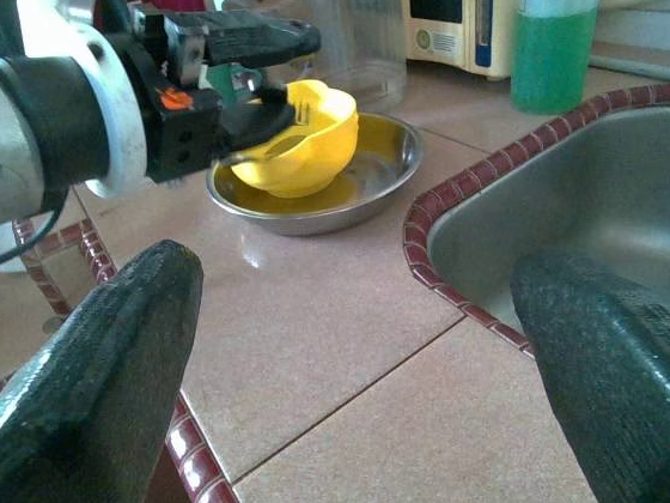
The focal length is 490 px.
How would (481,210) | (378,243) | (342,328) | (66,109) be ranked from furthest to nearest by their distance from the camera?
1. (481,210)
2. (378,243)
3. (342,328)
4. (66,109)

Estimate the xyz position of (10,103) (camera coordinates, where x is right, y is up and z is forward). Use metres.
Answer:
(-0.109, 0.050, 0.153)

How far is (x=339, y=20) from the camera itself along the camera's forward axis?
0.423m

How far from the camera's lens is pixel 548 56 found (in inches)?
15.12

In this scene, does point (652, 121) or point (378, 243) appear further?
point (652, 121)

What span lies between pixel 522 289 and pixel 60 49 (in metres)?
0.181

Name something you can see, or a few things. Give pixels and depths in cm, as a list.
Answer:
- dish (378, 176): 35.9 cm

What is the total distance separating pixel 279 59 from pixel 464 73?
1.091 ft

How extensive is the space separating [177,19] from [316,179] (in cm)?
16.2

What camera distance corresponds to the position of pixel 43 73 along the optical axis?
0.161m

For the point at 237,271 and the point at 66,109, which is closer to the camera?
the point at 66,109

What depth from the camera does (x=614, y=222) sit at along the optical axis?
46.6cm

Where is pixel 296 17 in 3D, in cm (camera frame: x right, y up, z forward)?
(-3.8, 22.8, 45.2)

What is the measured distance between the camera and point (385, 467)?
19.7cm

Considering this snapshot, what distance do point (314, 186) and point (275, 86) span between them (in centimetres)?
8.8

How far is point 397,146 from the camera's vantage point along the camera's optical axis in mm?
367

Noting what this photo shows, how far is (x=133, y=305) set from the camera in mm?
70

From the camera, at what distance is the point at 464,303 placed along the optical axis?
10.30 inches
